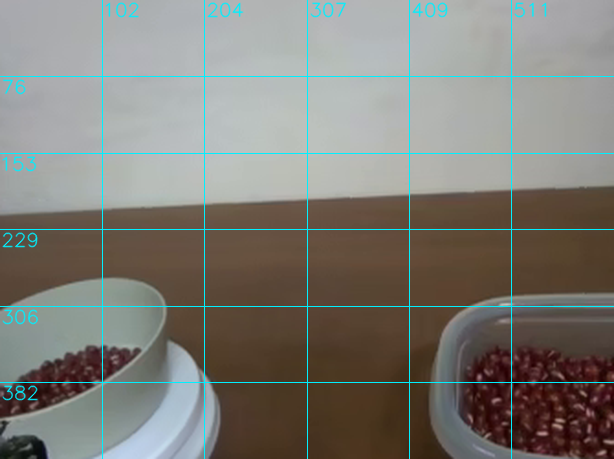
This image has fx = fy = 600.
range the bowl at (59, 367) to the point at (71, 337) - 2.1 centimetres
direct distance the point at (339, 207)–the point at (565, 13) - 28.1 centimetres
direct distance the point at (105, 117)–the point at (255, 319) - 34.5 centimetres
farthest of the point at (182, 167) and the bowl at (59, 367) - The point at (182, 167)
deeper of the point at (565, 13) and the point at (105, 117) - The point at (105, 117)
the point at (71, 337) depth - 37.3 centimetres
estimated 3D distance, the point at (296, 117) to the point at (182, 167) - 14.9 centimetres
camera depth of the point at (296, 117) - 62.8 centimetres
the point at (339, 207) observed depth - 63.2 centimetres
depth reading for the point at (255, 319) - 46.3 centimetres
